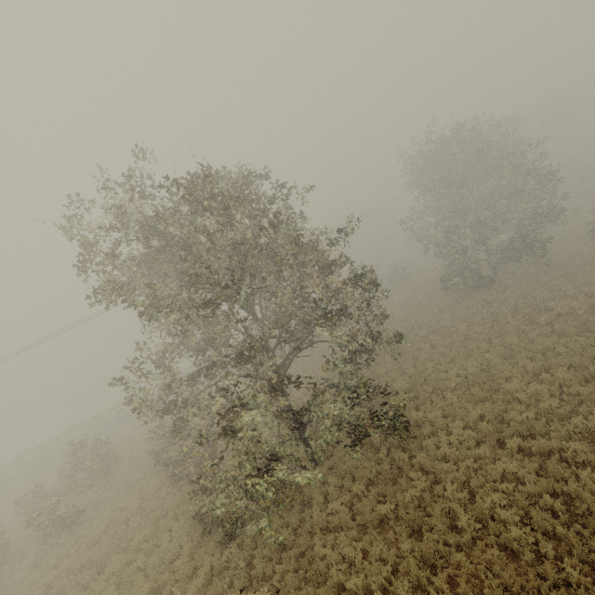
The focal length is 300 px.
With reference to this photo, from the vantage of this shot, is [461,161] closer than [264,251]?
No

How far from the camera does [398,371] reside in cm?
1895

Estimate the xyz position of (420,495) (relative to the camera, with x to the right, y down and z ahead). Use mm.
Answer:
(4451, 7139, 10750)

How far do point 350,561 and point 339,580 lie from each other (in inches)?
26.2

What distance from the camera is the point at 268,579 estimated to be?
9.99 meters

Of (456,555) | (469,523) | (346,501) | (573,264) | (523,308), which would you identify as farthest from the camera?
(573,264)

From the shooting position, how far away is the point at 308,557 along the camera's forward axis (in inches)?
383

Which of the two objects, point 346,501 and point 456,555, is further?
point 346,501

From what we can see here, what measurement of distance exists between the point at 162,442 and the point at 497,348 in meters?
21.1

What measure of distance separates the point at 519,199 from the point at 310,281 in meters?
22.2

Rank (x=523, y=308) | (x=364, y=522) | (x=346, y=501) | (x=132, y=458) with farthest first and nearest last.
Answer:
(x=132, y=458) → (x=523, y=308) → (x=346, y=501) → (x=364, y=522)

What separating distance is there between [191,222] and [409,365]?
15570mm

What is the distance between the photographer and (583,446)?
30.9ft

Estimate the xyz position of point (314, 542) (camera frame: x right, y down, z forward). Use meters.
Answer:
(0.60, 8.60, 10.45)

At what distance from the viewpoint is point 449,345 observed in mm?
19359

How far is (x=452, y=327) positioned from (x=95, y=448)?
27.8 meters

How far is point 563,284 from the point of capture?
2123cm

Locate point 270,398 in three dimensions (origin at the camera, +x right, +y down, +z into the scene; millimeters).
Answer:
(-970, 3568, 10523)

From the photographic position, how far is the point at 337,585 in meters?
8.90

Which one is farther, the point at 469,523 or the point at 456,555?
the point at 469,523

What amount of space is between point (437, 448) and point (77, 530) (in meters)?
19.8

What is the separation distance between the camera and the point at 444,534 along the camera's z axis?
9.12 m
